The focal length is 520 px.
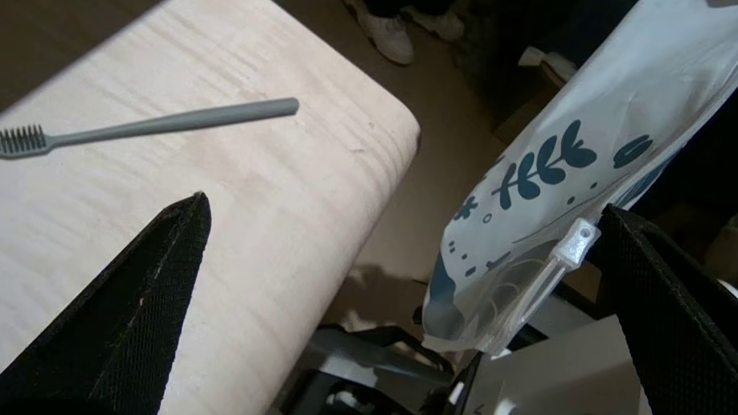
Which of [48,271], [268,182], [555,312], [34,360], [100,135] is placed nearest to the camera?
[34,360]

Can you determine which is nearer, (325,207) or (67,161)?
(67,161)

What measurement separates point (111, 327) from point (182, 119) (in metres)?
0.263

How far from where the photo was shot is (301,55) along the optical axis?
394mm

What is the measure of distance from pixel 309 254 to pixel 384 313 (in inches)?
36.67

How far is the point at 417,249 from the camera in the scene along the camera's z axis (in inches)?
53.09

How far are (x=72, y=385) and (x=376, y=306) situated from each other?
117.5 cm

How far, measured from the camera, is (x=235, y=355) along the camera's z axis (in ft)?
0.902

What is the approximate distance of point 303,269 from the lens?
317 millimetres

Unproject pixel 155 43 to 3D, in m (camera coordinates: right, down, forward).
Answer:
(-0.139, -0.106, 0.342)

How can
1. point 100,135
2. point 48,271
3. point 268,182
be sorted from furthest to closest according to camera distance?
point 268,182
point 100,135
point 48,271

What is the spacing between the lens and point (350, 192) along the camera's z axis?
1.180 feet

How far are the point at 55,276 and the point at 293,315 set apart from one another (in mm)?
124

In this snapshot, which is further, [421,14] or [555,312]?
[421,14]

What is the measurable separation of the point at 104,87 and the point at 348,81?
171mm

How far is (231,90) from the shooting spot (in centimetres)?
35.2

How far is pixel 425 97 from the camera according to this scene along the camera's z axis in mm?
1590

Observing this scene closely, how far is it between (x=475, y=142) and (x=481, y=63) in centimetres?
33.0

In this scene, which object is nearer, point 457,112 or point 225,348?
point 225,348

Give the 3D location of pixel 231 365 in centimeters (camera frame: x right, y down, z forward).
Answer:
(-7.3, 8.4, 27.2)

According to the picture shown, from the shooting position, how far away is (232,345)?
27.7 centimetres

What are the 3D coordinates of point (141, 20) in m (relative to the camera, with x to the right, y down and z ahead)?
(-0.149, -0.122, 0.346)

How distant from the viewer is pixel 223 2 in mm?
384
